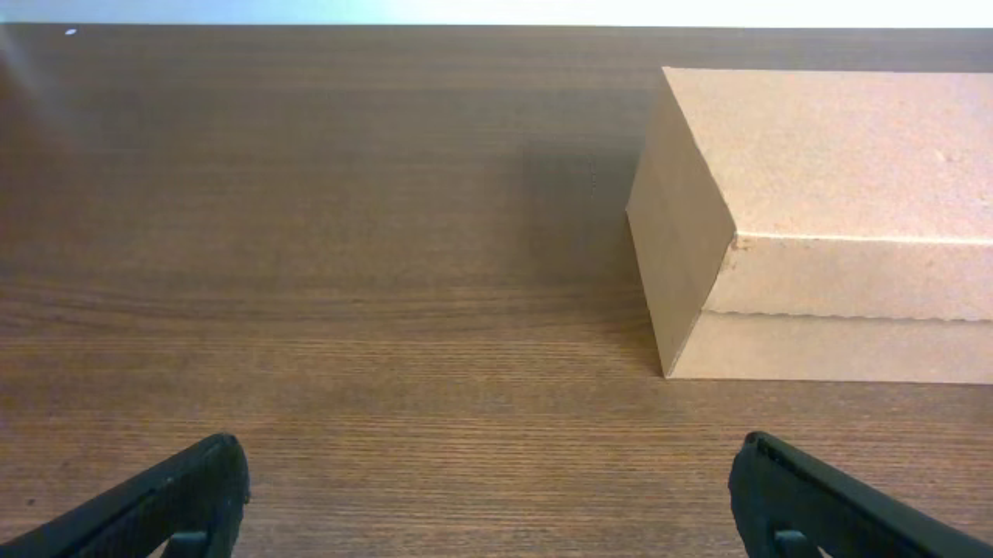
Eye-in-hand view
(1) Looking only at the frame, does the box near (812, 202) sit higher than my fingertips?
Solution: yes
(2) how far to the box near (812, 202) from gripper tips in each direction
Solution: 12.0 centimeters right, 1.5 centimeters up, 11.4 centimeters forward
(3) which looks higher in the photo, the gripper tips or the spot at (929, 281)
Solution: the spot at (929, 281)
